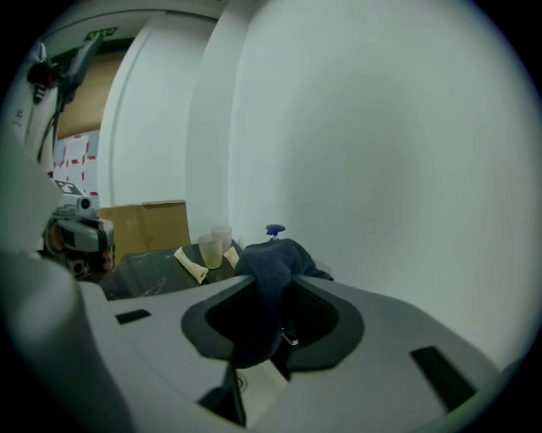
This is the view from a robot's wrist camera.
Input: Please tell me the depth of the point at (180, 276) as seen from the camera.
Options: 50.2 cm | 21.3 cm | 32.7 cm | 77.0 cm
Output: 32.7 cm
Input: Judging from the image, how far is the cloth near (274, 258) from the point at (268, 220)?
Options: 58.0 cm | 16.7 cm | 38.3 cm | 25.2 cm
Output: 25.2 cm
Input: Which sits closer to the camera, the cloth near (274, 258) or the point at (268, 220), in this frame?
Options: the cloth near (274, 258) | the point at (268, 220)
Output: the cloth near (274, 258)
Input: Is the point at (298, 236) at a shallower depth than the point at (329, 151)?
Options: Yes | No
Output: No
